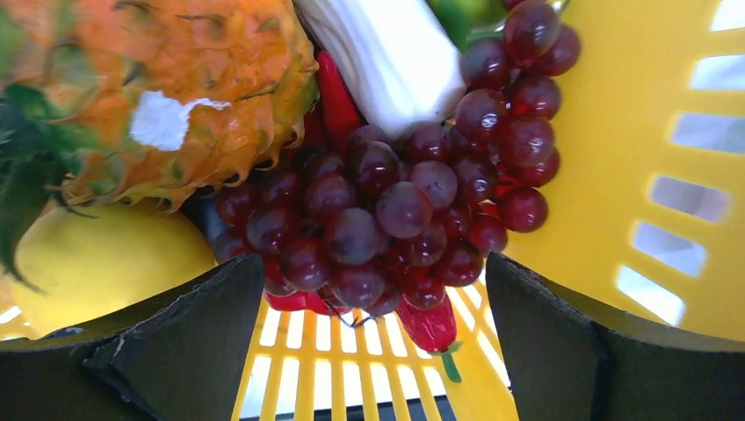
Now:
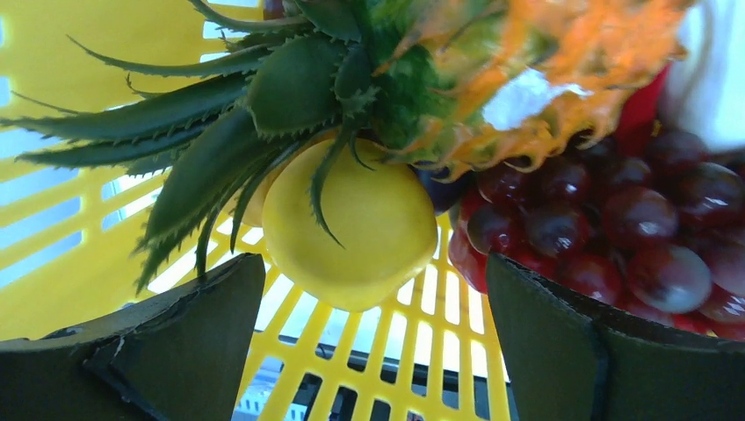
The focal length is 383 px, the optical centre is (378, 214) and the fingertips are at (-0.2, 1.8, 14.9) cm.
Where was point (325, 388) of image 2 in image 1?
out of view
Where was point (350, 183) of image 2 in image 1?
[79, 235]
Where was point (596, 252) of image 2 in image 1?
[310, 235]
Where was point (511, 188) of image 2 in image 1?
[240, 204]
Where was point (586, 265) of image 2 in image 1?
[300, 248]
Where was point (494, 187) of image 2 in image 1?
[226, 209]
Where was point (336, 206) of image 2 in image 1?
[61, 258]
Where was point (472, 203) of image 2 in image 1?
[225, 228]
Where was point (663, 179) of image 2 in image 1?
[348, 164]
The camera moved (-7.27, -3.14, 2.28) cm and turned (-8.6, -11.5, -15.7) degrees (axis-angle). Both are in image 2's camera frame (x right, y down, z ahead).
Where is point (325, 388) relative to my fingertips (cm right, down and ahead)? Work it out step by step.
Match in image 1: out of view, so can't triangulate
Depth ≈ 16.8 cm
Right of the camera = (x − centre x) × depth / focal length = (325 − 378) × 16.8 / 383 = -2.3 cm
Down from the camera = (y − centre y) × depth / focal length = (388 − 214) × 16.8 / 383 = 7.6 cm
Offset = (right, down, depth) − fingertips = (-2.3, 7.6, 16.8) − (-0.2, 1.8, 14.9) = (-2.1, 5.8, 1.9) cm
Between the fingers? no
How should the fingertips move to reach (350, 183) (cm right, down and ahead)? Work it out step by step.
Match in image 1: (79, 235)
Lens distortion: small
Without the rotation = (79, 235) rotated by (8.6, 11.5, 15.7) degrees = (195, 115)
Disparity in x = 195 − 350 = -155 px
Pixels from centre = 195 − 378 = -183 px
Depth = (focal length × move right − pixels from centre × move ahead) / disparity = (383 × (-7.27) − (-183) × 2.28) / (-155) = (-2784.41 − (-417.24)) / (-155) = -2367.17 / (-155) = 15.3 cm
Right of the camera = (x − centre x) × depth / focal length = (350 − 378) × 15.3 / 383 = -1.1 cm
Down from the camera = (y − centre y) × depth / focal length = (183 − 214) × 15.3 / 383 = -1.2 cm
Offset = (right, down, depth) − fingertips = (-1.1, -1.2, 15.3) − (-0.2, 1.8, 14.9) = (-0.9, -3.0, 0.4) cm
Between the fingers? no
